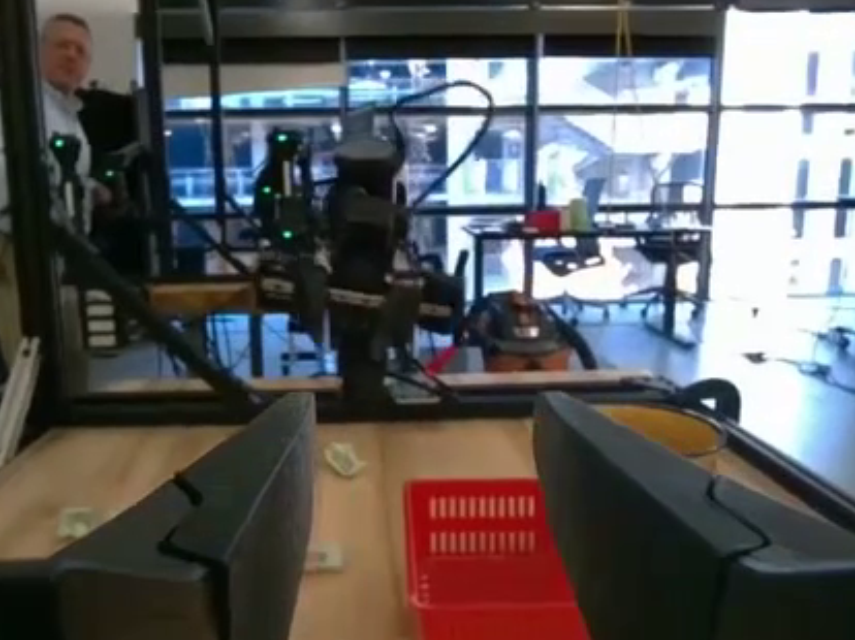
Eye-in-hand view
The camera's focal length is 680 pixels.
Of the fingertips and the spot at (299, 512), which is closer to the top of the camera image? The fingertips are closer to the top edge than the spot at (299, 512).
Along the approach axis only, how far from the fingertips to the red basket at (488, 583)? Close to 10.2in.
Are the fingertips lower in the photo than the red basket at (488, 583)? No.
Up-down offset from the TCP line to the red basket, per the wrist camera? About 10.5in down.
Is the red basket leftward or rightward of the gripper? Right, that's it.
